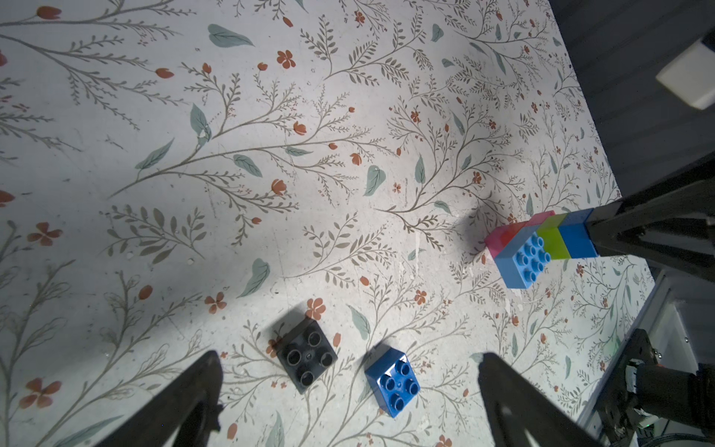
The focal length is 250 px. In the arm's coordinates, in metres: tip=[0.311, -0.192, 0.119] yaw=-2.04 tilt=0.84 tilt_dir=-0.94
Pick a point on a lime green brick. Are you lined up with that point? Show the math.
Lime green brick: pixel (555, 246)
Going straight down, the gripper lands at: (301, 334)
Offset right in the image ≈ 0.225 m
Offset up in the image ≈ 0.065 m
Image right, in the arm's axes = (cos(yaw), sin(yaw)) = (cos(-2.04), sin(-2.04)) = (-0.452, -0.892)
Image up, in the arm's axes = (-sin(yaw), cos(yaw)) = (0.892, -0.452)
Move = offset right × image right + offset up × image up = 0.225 × (-0.452, -0.892) + 0.065 × (0.892, -0.452) = (-0.044, -0.230) m
Goal = tip + move = (0.311, -0.192) + (-0.044, -0.230) = (0.267, -0.422) m
Length of the move = √((-0.044)² + (-0.230)²) = 0.234 m
Lined up (within 0.02 m)? 0.234 ≥ 0.02, so no
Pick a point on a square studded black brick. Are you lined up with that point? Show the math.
Square studded black brick: pixel (306, 354)
Going straight down, the gripper lands at: (301, 334)
Offset right in the image ≈ 0.004 m
Offset up in the image ≈ -0.012 m
Image right, in the arm's axes = (cos(yaw), sin(yaw)) = (cos(-2.04), sin(-2.04)) = (-0.452, -0.892)
Image up, in the arm's axes = (-sin(yaw), cos(yaw)) = (0.892, -0.452)
Move = offset right × image right + offset up × image up = 0.004 × (-0.452, -0.892) + (-0.012) × (0.892, -0.452) = (-0.013, 0.002) m
Goal = tip + move = (0.311, -0.192) + (-0.013, 0.002) = (0.298, -0.190) m
Length of the move = √((-0.013)² + 0.002²) = 0.013 m
Lined up (within 0.02 m)? 0.013 < 0.02, so yes
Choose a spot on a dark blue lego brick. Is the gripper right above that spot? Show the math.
Dark blue lego brick: pixel (391, 374)
Going straight down, the gripper lands at: (301, 334)
Offset right in the image ≈ 0.071 m
Offset up in the image ≈ -0.032 m
Image right, in the arm's axes = (cos(yaw), sin(yaw)) = (cos(-2.04), sin(-2.04)) = (-0.452, -0.892)
Image up, in the arm's axes = (-sin(yaw), cos(yaw)) = (0.892, -0.452)
Move = offset right × image right + offset up × image up = 0.071 × (-0.452, -0.892) + (-0.032) × (0.892, -0.452) = (-0.061, -0.049) m
Goal = tip + move = (0.311, -0.192) + (-0.061, -0.049) = (0.250, -0.241) m
Length of the move = √((-0.061)² + (-0.049)²) = 0.078 m
Lined up (within 0.02 m)? 0.078 ≥ 0.02, so no
